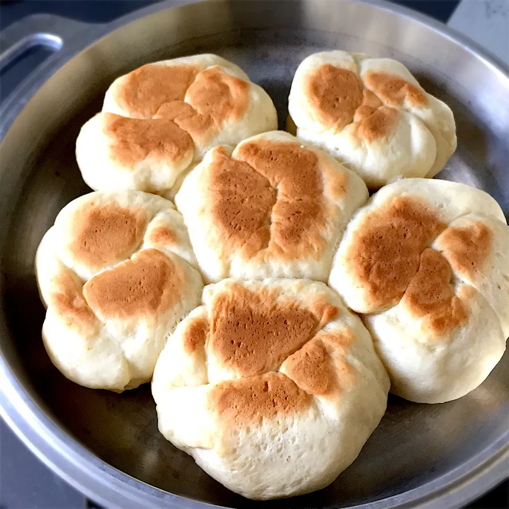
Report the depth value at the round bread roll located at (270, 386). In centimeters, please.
~29 cm

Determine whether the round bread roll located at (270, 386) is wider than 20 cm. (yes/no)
no

